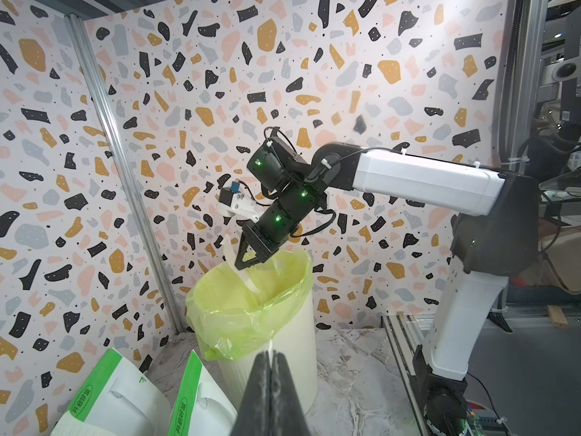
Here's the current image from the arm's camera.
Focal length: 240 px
Prompt: How far into the scene is the surface at x=203, y=279, counting from the camera? No need to be exact.
Response: 0.56 meters

Prompt: Need depth of the surface at x=183, y=119 from the camera. No need to be exact.
Response: 0.70 meters

Prompt: Give me the range from the camera to the surface at x=373, y=368. No need to be exact.
Response: 0.63 meters

Prompt: Which one's nearer, the surface at x=441, y=417 or the surface at x=94, y=205?
Response: The surface at x=441, y=417

